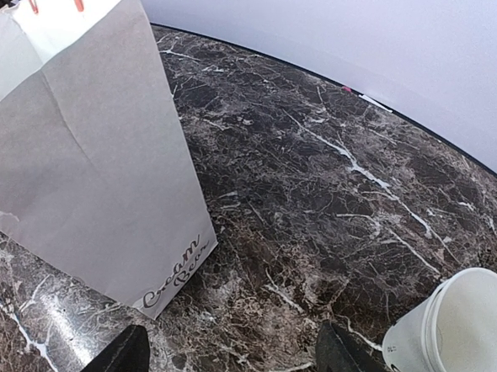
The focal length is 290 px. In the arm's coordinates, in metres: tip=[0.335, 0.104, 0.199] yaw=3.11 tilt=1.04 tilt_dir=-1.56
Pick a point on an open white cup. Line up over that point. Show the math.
Open white cup: pixel (462, 328)
Where the gripper would land: (248, 355)
Gap right in the image ≈ 0.144 m
Gap up in the image ≈ -0.008 m, after correcting for the viewing angle (in raw pixels, the point is above the landing spot)
Image right, in the arm's axes = (cos(yaw), sin(yaw)) = (cos(3.11), sin(3.11)) = (-1.000, 0.032)
Image up, in the arm's axes = (-sin(yaw), cos(yaw)) = (-0.032, -1.000)
Move = gap right × image right + gap up × image up = 0.144 × (-1.000, 0.032) + (-0.008) × (-0.032, -1.000) = (-0.144, 0.013) m
Target = tip + move = (0.335, 0.104) + (-0.144, 0.013) = (0.191, 0.117) m
Distance to move = √((-0.144)² + 0.013²) = 0.145 m
Lined up already (within 0.02 m)? 0.145 ≥ 0.02, so no
